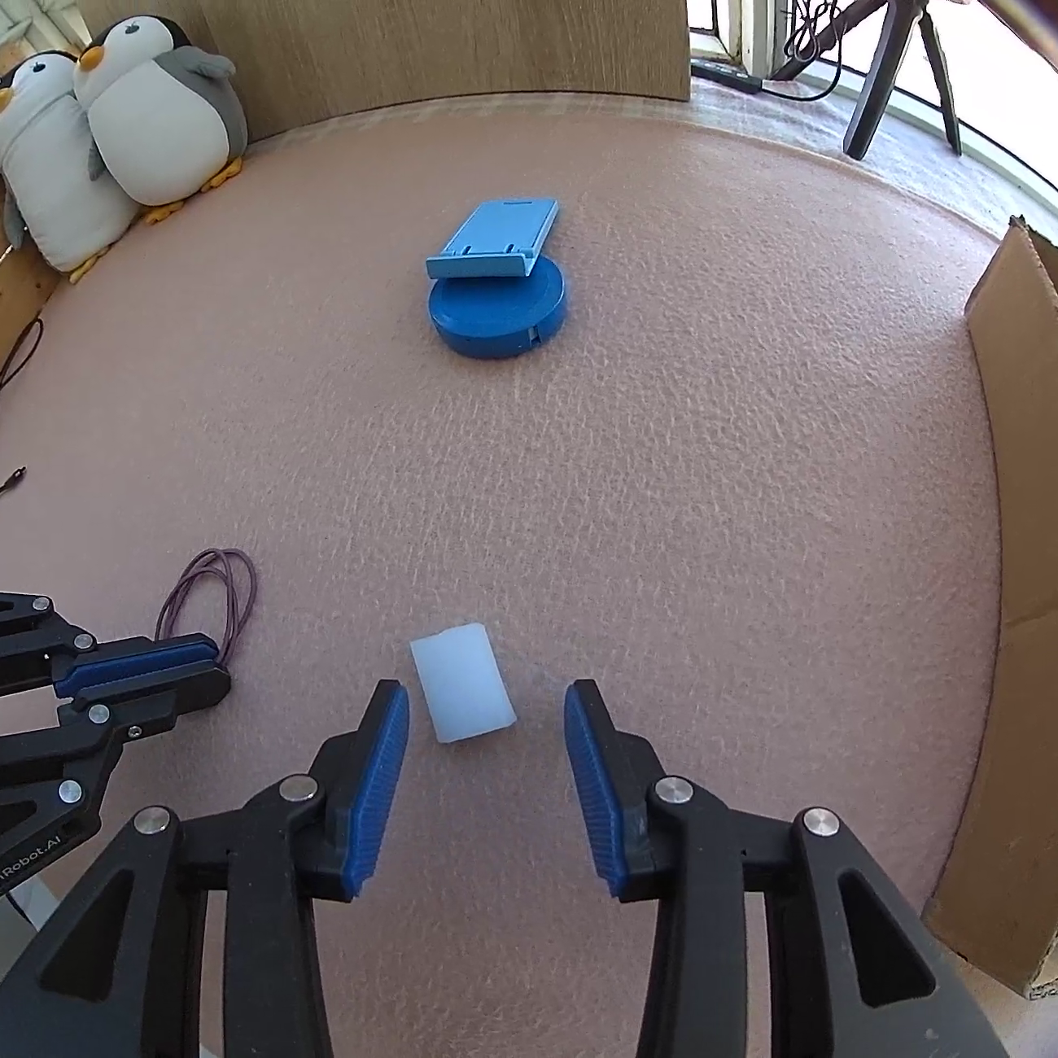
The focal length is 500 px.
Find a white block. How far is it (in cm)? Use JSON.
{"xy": [464, 690], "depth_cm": 12.9}
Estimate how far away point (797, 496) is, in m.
0.129
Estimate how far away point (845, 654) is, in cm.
11.4
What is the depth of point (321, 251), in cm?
21.1
